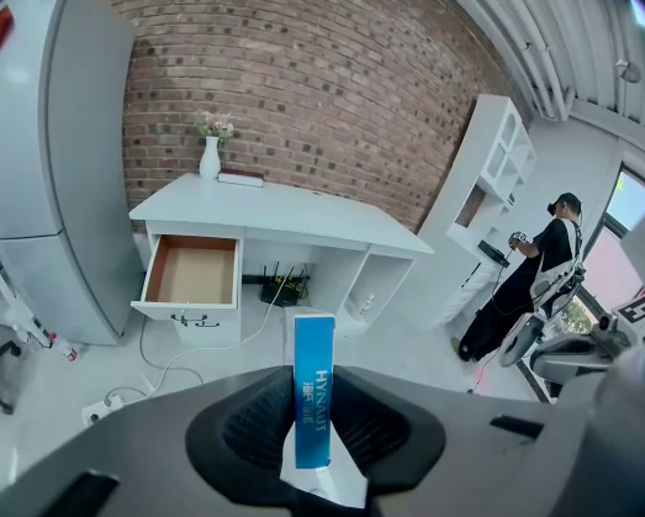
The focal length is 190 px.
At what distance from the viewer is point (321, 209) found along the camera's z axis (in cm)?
92.8

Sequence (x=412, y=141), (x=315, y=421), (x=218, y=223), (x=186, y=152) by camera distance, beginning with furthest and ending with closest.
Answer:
(x=412, y=141) → (x=186, y=152) → (x=218, y=223) → (x=315, y=421)

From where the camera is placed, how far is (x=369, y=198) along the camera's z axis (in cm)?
144.7

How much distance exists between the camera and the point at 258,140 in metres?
0.970

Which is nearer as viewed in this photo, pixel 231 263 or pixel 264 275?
pixel 231 263

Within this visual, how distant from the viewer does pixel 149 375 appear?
64.1 cm

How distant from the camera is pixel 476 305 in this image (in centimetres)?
197.9

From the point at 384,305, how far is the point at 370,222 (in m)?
0.559

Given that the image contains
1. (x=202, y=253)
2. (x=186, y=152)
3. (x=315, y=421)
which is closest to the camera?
(x=315, y=421)

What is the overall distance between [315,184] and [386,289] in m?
0.844

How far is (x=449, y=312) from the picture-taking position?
1.555 m

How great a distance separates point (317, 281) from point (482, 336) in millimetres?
1533

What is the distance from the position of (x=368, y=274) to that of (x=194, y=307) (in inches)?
43.27

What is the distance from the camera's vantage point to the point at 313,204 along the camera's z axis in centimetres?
96.4

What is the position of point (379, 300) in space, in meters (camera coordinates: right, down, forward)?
(0.386, 0.280, 1.221)

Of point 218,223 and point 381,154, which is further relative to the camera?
point 381,154

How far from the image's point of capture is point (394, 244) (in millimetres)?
840

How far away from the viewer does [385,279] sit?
118.3 centimetres

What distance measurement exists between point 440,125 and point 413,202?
0.711m

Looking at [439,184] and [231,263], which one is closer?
[231,263]

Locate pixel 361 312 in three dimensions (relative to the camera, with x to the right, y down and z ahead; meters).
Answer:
(0.284, 0.384, 1.287)

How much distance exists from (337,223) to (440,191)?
1334 millimetres

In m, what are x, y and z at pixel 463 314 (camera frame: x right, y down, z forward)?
(1.851, 0.688, 2.080)
